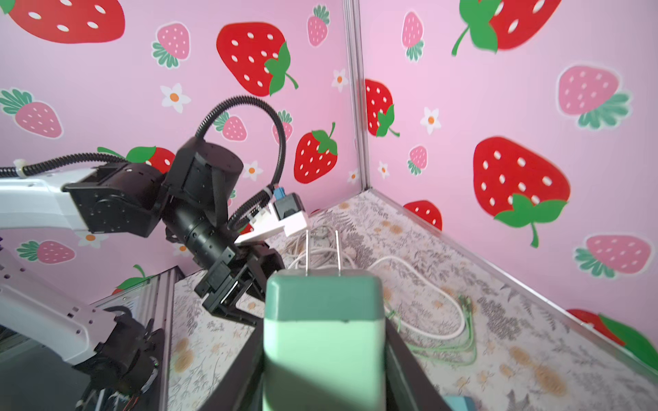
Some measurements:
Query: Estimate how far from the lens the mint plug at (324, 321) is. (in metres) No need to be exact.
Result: 0.07 m
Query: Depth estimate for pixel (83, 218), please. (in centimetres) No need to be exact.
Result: 24 cm
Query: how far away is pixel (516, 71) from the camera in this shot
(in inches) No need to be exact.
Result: 16 in
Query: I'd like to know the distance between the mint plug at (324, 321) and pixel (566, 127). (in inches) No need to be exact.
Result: 20 in
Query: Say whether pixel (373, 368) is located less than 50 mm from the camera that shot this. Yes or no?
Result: no
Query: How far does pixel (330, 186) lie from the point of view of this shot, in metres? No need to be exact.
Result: 0.89 m
